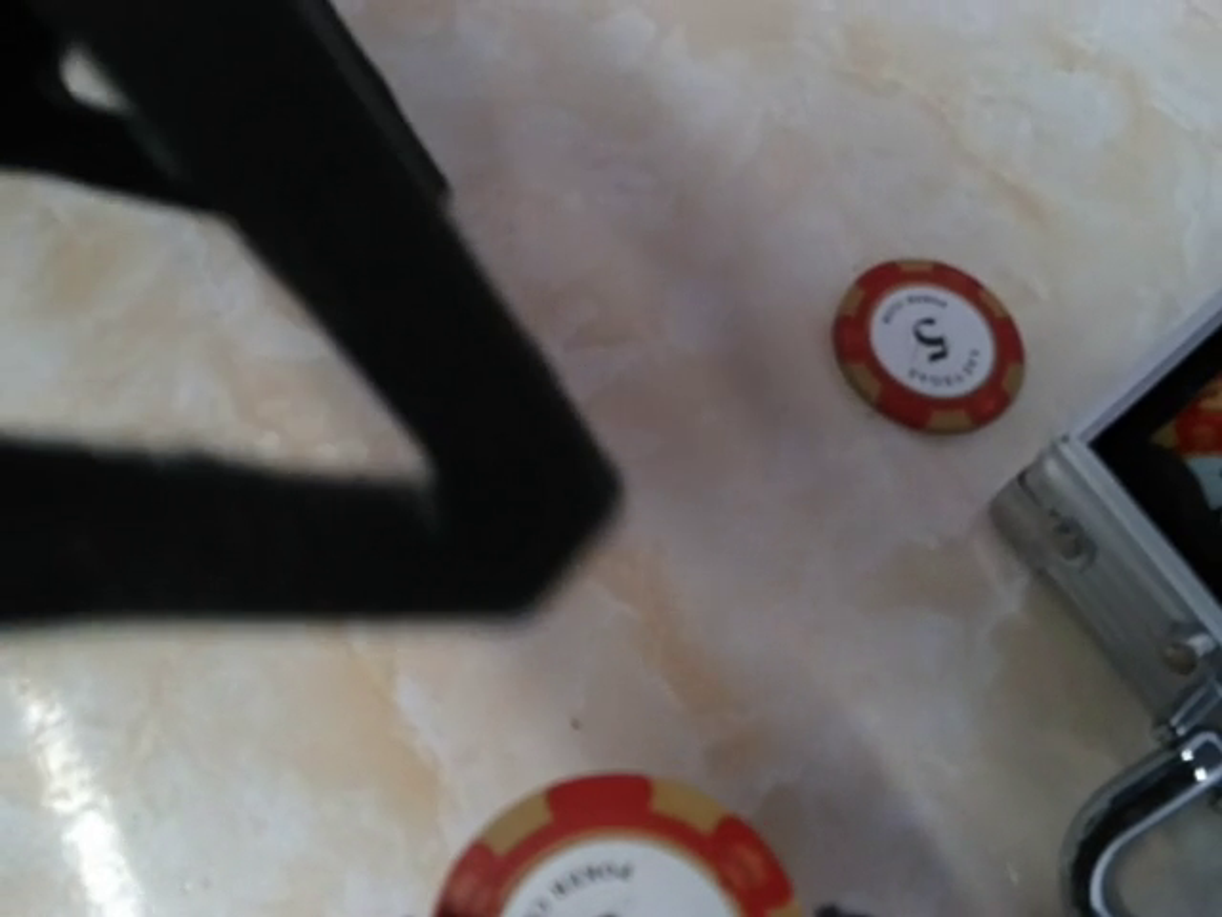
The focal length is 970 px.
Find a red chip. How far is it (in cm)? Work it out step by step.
Position in the image: (927, 342)
Edges: (861, 278), (997, 415)
Span in the image = sqrt((997 - 861)**2 + (415 - 278)**2) = 193 px
True span ~ 4.0 cm
Depth = focal length * true span / span in the image = 970 * 4.0 / 193 = 20.1 cm
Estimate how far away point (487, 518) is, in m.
0.070
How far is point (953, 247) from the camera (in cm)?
20.3
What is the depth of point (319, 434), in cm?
18.1
